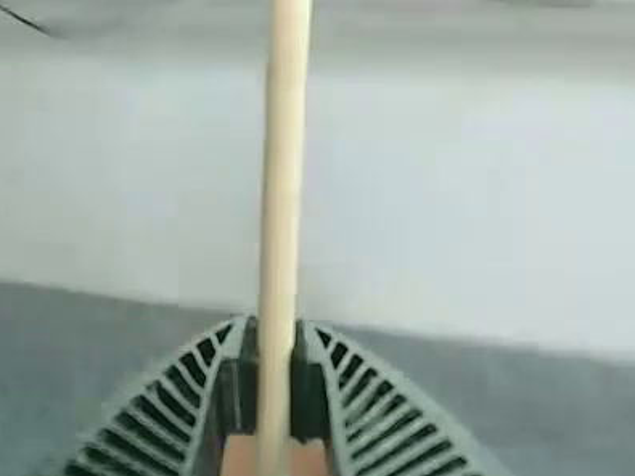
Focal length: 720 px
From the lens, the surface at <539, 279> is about 49.7 centimeters away.
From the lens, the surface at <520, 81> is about 42.2 centimeters away.
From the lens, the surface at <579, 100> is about 41.9 centimeters away.
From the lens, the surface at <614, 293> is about 48.9 centimeters away.
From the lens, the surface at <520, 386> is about 48.3 centimeters away.
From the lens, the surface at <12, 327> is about 58.2 centimeters away.
